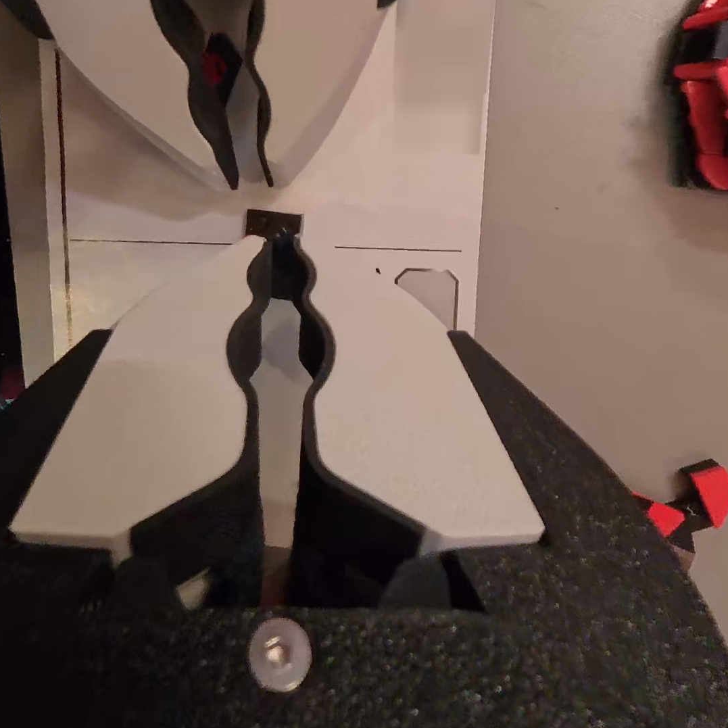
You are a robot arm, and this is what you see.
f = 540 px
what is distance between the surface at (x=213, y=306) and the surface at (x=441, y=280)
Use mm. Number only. 75
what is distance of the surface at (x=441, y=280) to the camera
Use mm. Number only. 153
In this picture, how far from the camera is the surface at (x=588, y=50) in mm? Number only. 135
